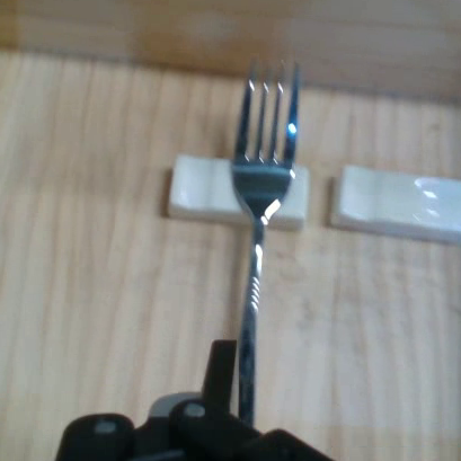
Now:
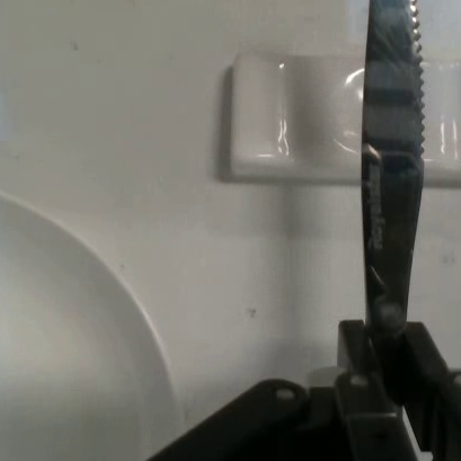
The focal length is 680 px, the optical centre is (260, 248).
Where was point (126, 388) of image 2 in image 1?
out of view
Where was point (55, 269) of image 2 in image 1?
out of view
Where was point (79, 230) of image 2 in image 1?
out of view
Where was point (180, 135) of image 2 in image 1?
out of view
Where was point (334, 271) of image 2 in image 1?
out of view
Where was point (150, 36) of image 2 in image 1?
out of view
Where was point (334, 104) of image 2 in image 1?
out of view
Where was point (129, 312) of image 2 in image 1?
out of view
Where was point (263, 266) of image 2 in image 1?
out of view
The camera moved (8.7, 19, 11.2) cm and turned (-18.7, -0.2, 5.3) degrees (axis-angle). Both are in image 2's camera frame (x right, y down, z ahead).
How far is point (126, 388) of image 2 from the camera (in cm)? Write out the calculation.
Match in image 1: out of view, so can't triangulate
Depth by eye ≈ 23.1 cm
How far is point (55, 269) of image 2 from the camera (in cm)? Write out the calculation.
Match in image 1: out of view, so can't triangulate
Depth by eye ≈ 23.0 cm
